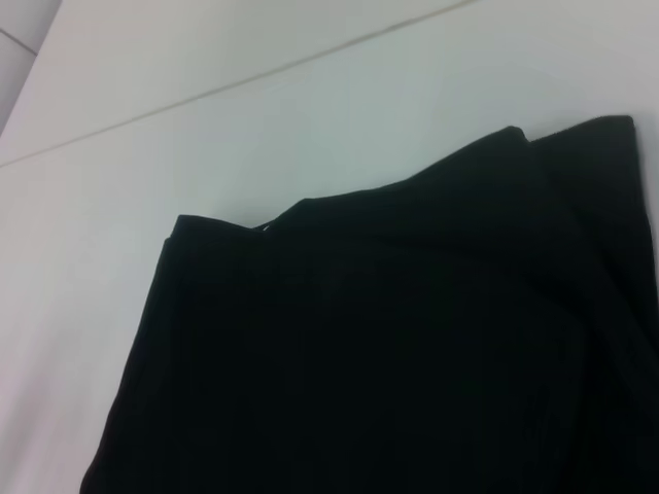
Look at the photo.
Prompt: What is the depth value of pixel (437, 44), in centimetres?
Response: 34.0 cm.

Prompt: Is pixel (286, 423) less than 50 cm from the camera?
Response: Yes.

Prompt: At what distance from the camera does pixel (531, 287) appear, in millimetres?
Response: 241 mm.

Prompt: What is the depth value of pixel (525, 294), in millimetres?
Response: 240 mm.

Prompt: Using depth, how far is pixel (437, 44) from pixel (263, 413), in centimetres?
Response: 21.3 cm.

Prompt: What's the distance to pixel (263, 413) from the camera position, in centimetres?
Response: 28.3 cm.

